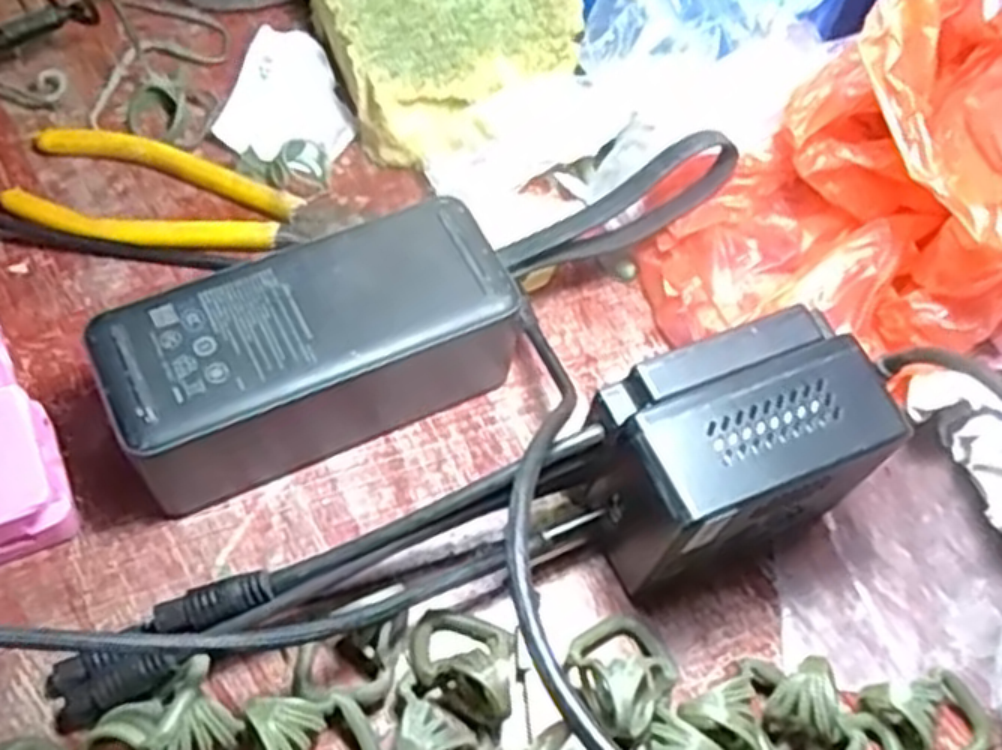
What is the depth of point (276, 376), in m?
0.310
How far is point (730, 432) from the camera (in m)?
0.286
